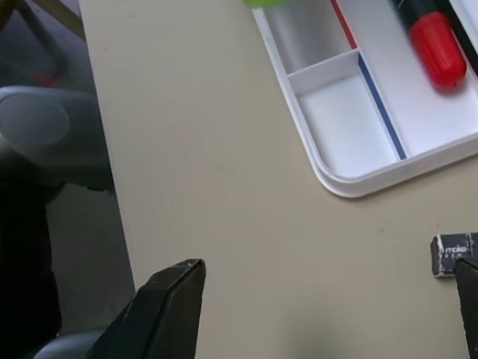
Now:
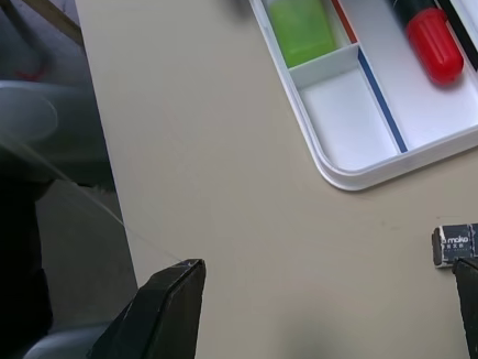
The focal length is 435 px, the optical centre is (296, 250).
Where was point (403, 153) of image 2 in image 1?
[403, 160]
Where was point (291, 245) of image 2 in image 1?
[289, 252]
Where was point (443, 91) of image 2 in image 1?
[445, 97]
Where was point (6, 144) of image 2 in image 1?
[18, 149]
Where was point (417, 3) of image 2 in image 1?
[421, 7]
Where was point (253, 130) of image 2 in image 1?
[253, 137]
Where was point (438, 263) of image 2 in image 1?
[436, 273]
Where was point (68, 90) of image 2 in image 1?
[81, 96]
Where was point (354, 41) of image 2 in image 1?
[354, 46]
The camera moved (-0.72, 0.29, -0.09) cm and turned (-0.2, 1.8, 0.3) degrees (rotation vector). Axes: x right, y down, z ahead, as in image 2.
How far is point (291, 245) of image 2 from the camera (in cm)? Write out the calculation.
Same point in image 1: (289, 252)
Lens distortion: small
Corrected for the turn = (289, 252) rotated by (0.2, -1.8, -0.3) degrees = (275, 251)
Shift in x = 275 - 291 = -16 px
Pixels from centre = 275 - 296 = -21 px
Depth = (focal length · move right - pixels from centre · move ahead) / shift = (435 · (-0.72) - (-21) · (-0.09)) / (-16) = (-313.2 - 1.89) / (-16) = -315.09 / (-16) = 19.7 cm
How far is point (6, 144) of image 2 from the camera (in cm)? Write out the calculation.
Same point in image 1: (18, 149)
Lens distortion: small
Corrected for the turn = (18, 149) rotated by (0.2, -1.8, -0.3) degrees = (-2, 147)
Shift in x = -2 - 6 = -8 px, too small to triangulate
Depth by eye ≈ 35.9 cm
